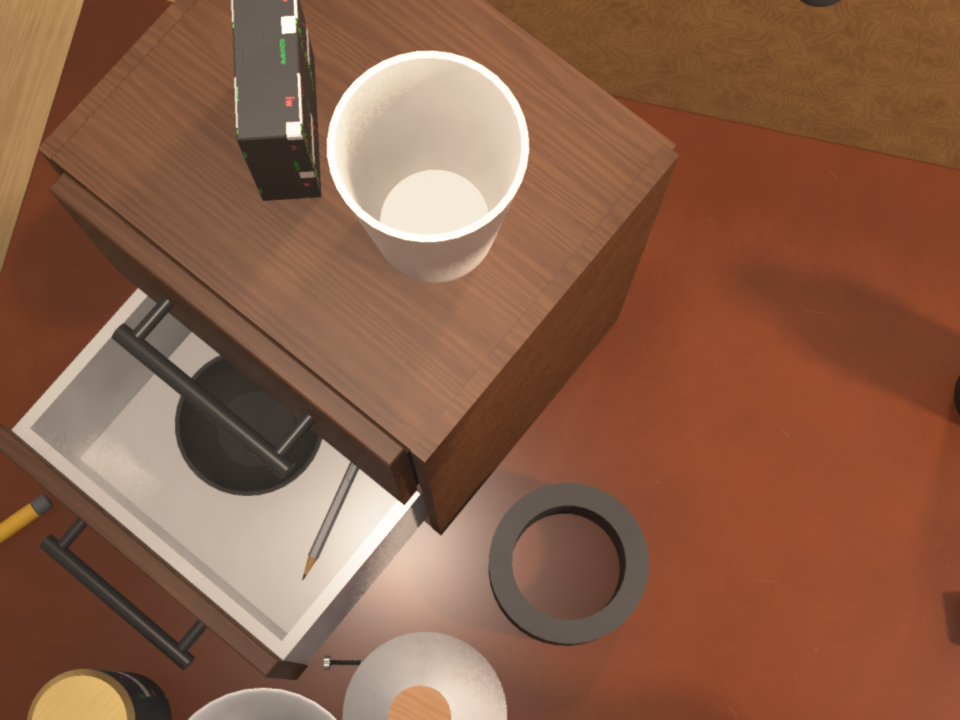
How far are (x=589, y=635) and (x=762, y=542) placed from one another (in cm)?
15.0

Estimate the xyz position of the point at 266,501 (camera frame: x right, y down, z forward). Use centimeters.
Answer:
(-14.9, 9.8, 106.0)

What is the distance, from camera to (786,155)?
1.128 metres

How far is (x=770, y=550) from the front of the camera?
106.5cm

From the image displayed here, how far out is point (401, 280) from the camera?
752 millimetres

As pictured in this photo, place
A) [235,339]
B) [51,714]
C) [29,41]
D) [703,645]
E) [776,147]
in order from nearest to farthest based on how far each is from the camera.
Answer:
[235,339], [51,714], [703,645], [776,147], [29,41]

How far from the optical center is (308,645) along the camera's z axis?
0.976 meters

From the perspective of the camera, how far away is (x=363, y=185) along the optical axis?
712mm

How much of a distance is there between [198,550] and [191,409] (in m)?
0.098

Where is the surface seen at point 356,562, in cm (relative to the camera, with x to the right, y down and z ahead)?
(-7.5, 12.3, 92.9)

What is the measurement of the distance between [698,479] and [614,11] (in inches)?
23.90

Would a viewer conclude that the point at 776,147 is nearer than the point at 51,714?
No

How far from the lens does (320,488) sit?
1.063m

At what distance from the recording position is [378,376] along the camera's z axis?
742mm

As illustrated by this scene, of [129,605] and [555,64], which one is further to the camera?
[129,605]

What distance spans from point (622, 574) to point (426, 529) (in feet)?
0.463

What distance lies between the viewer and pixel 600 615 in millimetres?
1008
